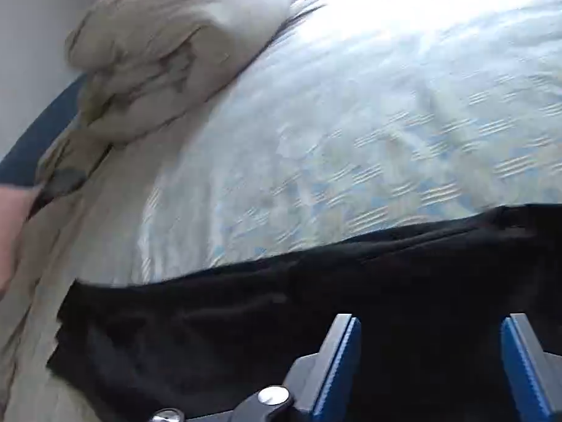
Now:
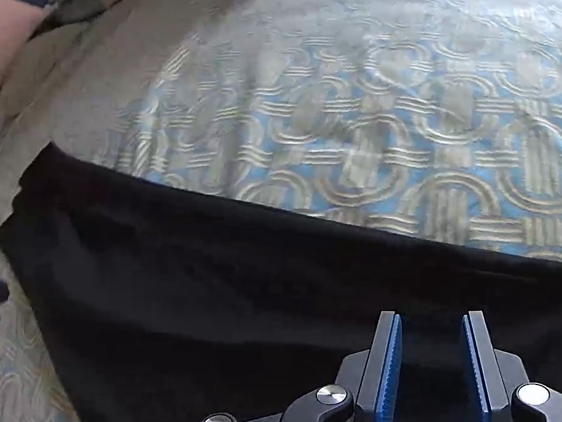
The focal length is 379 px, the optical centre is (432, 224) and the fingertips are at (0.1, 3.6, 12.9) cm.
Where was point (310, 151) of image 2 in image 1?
[250, 221]
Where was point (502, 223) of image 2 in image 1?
[373, 213]
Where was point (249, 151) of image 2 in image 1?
[213, 238]
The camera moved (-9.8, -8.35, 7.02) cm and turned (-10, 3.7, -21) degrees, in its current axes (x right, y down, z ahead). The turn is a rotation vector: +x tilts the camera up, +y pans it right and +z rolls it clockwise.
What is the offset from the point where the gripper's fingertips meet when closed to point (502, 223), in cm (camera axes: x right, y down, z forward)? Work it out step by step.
Same point in image 1: (373, 213)
Lens distortion: small
Corrected for the turn = (373, 213) rotated by (10, -3.7, 21) degrees = (367, 121)
Shift in x = 367 - 502 = -135 px
Pixels from centre = 367 - 432 = -65 px
Depth = (focal length · move right - pixels from centre · move ahead) / shift = (379 · (-9.8) - (-65) · 7.02) / (-135) = (-3714.2 - (-456.3)) / (-135) = -3257.9 / (-135) = 24.1 cm
Right of the camera = (x - centre x) · depth / focal length = (502 - 432) · 24.1 / 379 = 4.5 cm
Down from the camera = (y - centre y) · depth / focal length = (223 - 224) · 24.1 / 379 = -0.1 cm
From the fingertips = (right, down, depth) - fingertips = (4.5, -0.1, 24.1) - (0.1, 3.6, 12.9) = (4.4, -3.7, 11.2) cm
Would closing now pinch that exact spot? no
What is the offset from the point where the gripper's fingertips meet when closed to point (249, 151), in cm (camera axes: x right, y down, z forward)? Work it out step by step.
Same point in image 1: (213, 238)
Lens distortion: too large to triangulate
Depth ≈ 28.3 cm
Right of the camera ≈ -15.1 cm
Down from the camera ≈ -6.0 cm
From the fingertips = (right, down, depth) - fingertips = (-15.1, -6.0, 28.3) - (0.1, 3.6, 12.9) = (-15.2, -9.6, 15.4) cm
Would closing now pinch that exact spot? no
